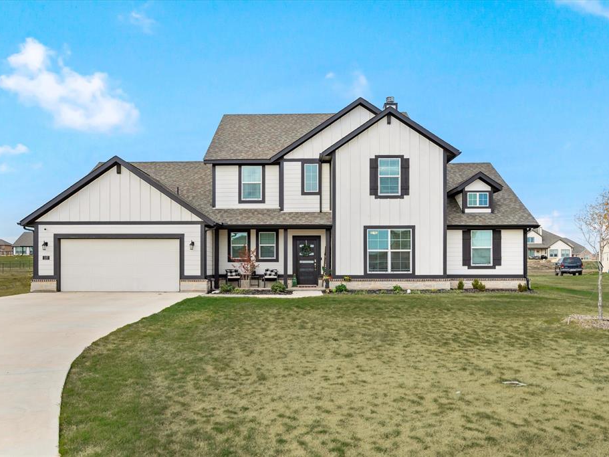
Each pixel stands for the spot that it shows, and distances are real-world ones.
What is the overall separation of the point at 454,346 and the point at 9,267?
52.3 metres

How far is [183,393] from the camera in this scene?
19.3 ft

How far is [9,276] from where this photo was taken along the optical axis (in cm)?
3076

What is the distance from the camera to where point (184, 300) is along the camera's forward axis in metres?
15.0

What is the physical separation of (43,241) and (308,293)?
12188 millimetres

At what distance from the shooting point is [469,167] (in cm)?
2348

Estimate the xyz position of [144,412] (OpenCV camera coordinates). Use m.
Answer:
(-2.08, 2.38, 5.17)

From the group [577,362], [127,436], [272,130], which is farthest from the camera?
[272,130]

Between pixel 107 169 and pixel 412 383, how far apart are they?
16.0m

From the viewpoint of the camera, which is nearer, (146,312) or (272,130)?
(146,312)

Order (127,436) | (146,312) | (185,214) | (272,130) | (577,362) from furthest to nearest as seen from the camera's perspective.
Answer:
(272,130)
(185,214)
(146,312)
(577,362)
(127,436)

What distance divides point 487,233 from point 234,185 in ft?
41.7

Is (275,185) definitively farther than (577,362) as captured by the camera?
Yes

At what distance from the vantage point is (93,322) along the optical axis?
1066 cm

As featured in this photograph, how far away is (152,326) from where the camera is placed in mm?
10118

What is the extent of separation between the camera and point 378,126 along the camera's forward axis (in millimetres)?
18623

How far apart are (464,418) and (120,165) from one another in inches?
663

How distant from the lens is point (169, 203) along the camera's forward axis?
17.9 meters

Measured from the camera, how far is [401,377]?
662 cm

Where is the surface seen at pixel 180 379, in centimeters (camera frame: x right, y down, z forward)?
(-201, 243, 647)

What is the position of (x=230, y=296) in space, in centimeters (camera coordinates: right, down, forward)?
(-297, 274, 1615)

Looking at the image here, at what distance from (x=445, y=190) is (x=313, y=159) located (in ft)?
20.7

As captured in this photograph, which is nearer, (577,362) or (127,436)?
(127,436)
